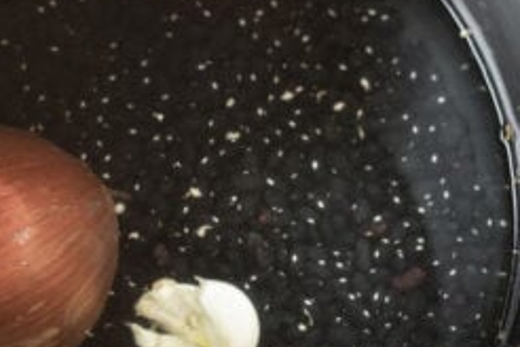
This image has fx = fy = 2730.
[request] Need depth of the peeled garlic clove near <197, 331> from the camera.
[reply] 706 millimeters.
